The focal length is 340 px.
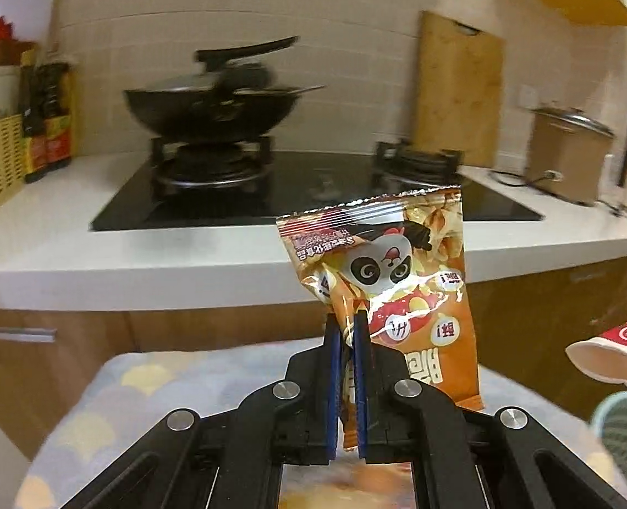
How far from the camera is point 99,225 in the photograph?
0.348m

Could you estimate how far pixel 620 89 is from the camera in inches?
30.78

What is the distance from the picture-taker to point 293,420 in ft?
0.246

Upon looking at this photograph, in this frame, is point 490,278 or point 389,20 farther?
point 389,20

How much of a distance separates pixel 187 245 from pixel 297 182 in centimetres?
25.5

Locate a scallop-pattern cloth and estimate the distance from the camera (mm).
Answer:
(139, 398), 272 mm

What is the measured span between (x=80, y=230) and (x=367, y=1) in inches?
33.38

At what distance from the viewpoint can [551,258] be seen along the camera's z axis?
44.9 cm

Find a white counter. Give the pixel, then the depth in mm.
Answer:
[73,255], 295 mm

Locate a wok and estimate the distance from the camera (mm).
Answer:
(216, 107), 402 mm

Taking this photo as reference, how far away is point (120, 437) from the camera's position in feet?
0.759

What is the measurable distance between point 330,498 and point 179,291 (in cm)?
23.1

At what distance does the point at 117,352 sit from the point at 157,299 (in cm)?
11.7

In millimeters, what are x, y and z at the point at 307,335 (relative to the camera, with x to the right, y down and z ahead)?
(-8, 98, 402)

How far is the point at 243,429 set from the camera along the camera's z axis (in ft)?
0.219

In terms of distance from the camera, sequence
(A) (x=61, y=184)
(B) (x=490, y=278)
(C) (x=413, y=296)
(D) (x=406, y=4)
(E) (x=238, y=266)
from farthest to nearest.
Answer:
(D) (x=406, y=4)
(A) (x=61, y=184)
(B) (x=490, y=278)
(E) (x=238, y=266)
(C) (x=413, y=296)

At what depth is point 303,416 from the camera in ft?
0.249

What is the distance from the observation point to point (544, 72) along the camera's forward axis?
0.899 metres

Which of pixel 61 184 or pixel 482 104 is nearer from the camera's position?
pixel 61 184

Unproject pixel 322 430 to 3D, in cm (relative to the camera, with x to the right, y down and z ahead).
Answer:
(0.1, 4.1, 7.2)
